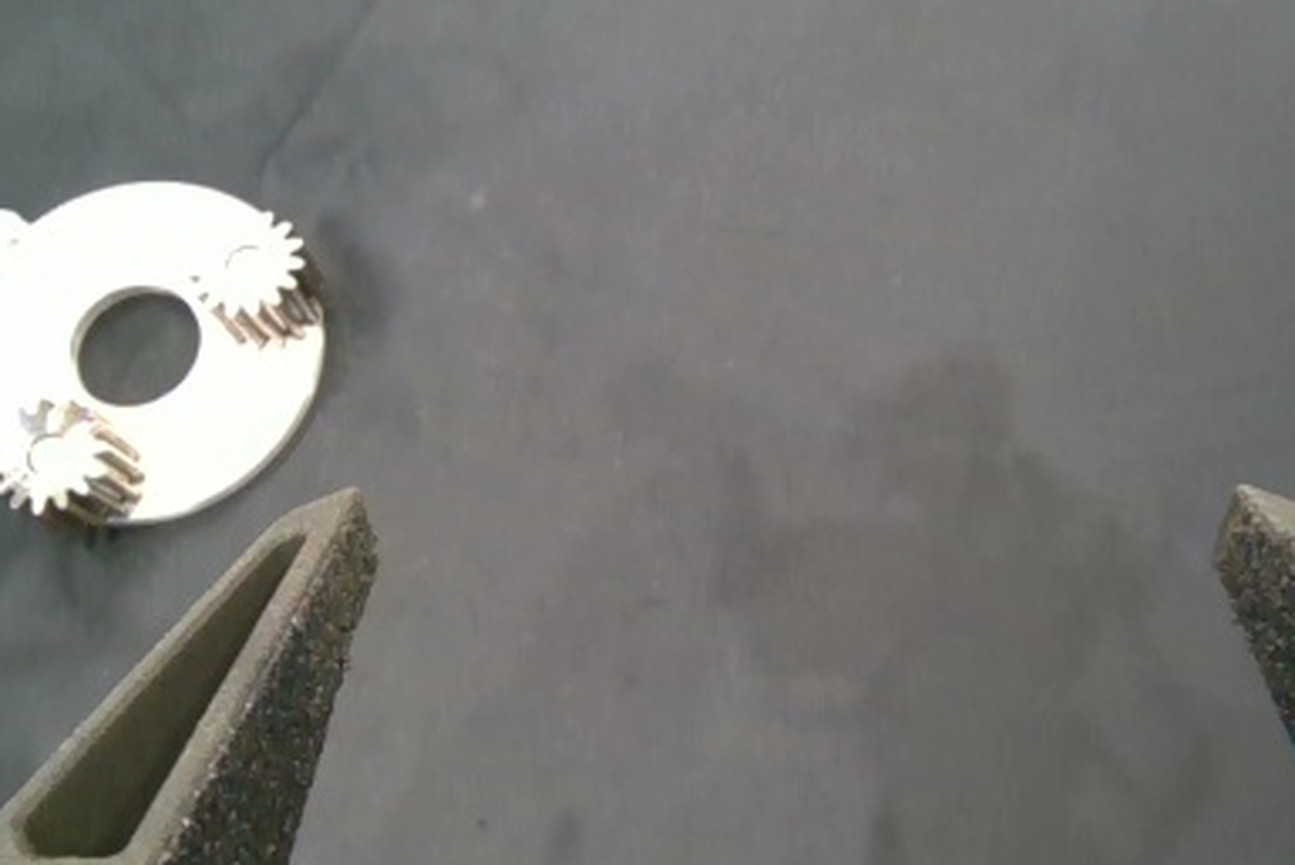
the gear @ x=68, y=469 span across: 3.7 cm
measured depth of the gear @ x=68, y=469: 39.7 cm
